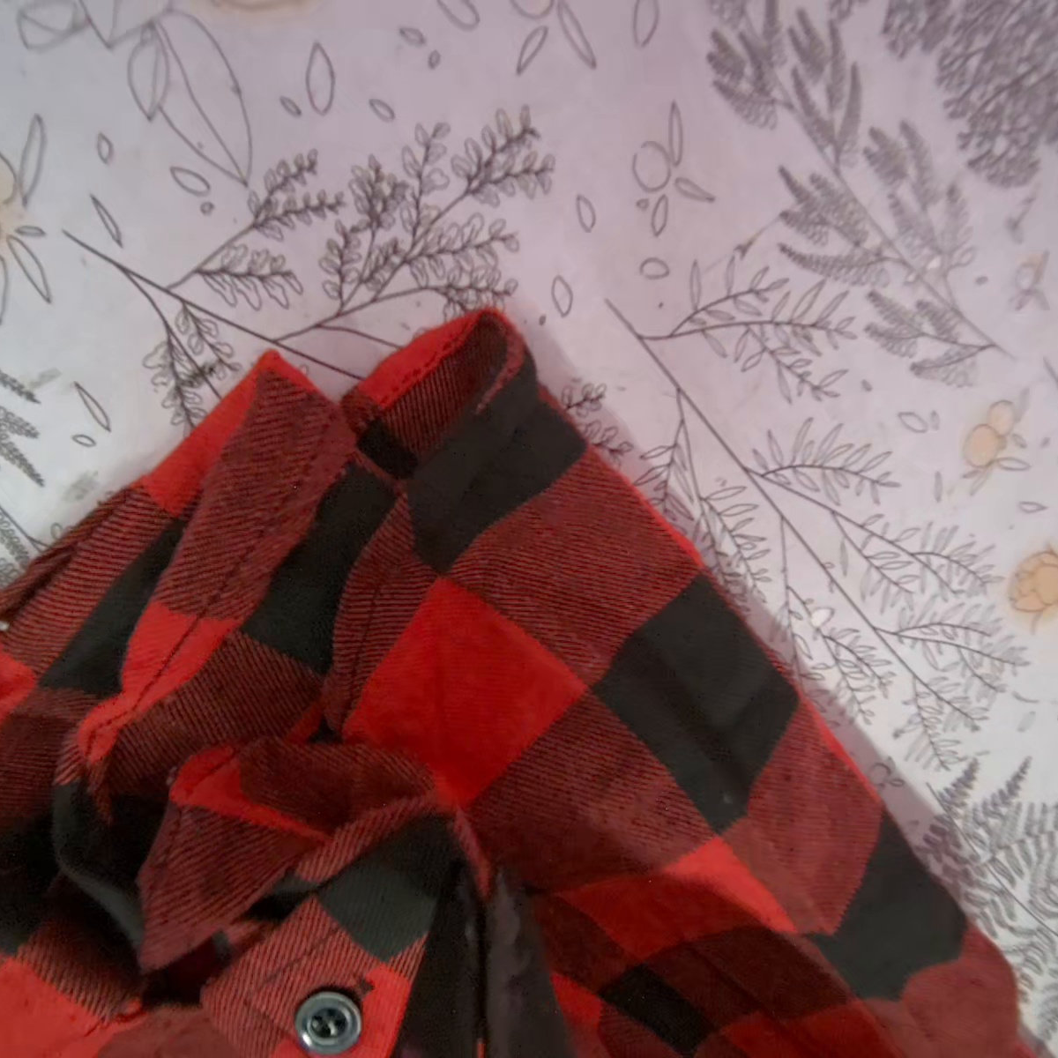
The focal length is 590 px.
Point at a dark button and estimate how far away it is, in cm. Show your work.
Pixel: (327, 1016)
Edge pixels: (295, 1022), (361, 1022)
Span in pixels = 361 - 295 = 66 px
Physical span ~ 1.2 cm
Distance = focal length * physical span / span in pixels = 590 * 1.2 / 66 = 10.7 cm
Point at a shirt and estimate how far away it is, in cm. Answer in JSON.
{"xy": [375, 740], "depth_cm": 11.7}
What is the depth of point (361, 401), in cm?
11.4
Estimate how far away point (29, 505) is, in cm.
11.1
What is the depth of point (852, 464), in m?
0.140
